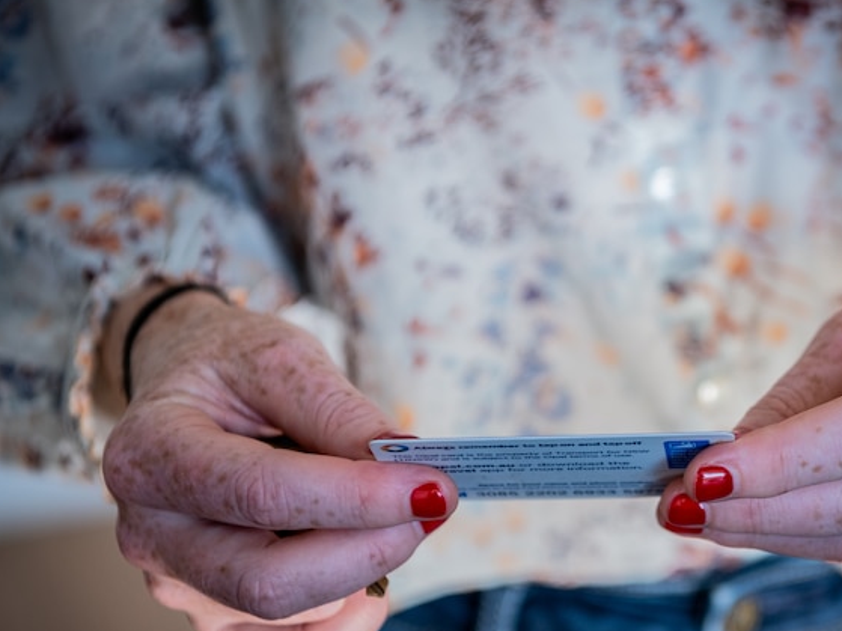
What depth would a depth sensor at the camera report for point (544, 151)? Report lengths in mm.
546 mm

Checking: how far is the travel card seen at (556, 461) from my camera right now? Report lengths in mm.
387 mm

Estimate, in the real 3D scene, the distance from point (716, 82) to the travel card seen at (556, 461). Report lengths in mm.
210 mm

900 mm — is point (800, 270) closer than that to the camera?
Yes

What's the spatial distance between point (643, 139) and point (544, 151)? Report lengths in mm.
34 mm

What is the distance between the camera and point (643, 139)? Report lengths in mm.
547 mm

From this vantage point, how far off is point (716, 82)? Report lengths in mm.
549 mm

